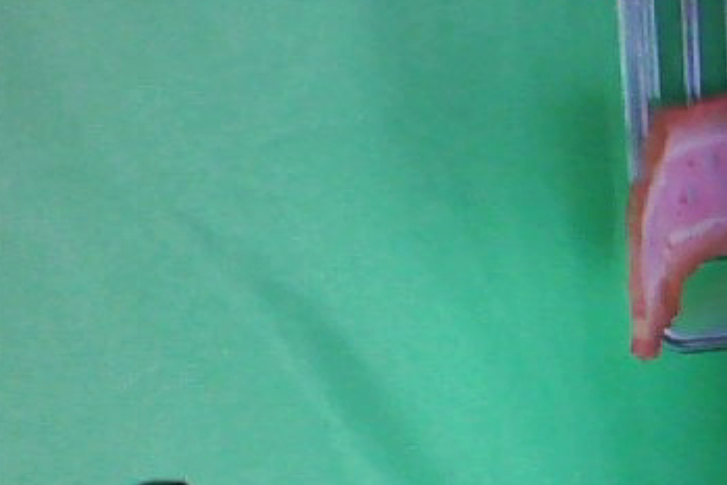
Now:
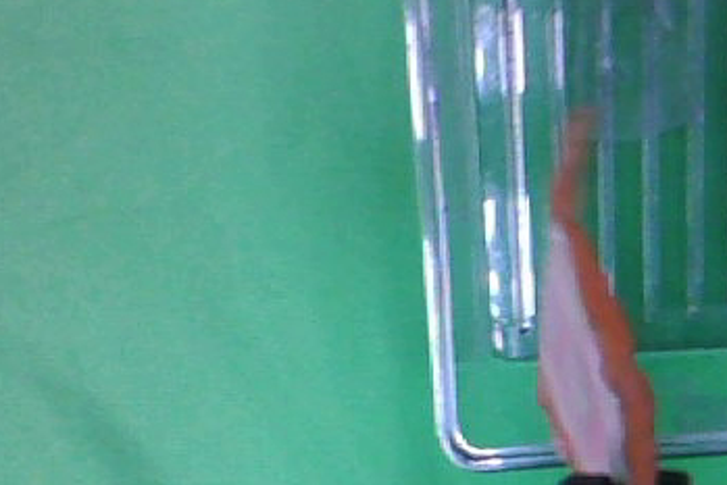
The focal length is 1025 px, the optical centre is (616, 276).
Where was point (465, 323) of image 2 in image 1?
hidden
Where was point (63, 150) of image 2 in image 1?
[285, 75]
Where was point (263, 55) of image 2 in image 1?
out of view
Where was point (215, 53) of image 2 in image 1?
out of view
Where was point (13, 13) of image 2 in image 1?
out of view
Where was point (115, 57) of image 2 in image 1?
out of view
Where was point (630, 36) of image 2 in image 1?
out of view
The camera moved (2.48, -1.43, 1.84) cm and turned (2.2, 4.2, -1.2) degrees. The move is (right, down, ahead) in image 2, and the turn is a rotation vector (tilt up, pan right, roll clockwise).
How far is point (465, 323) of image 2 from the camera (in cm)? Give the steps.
Match in image 1: hidden, so can't triangulate
Estimated depth ≈ 25.8 cm
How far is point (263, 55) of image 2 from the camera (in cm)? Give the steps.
Match in image 1: out of view, so can't triangulate
Estimated depth ≈ 23.6 cm
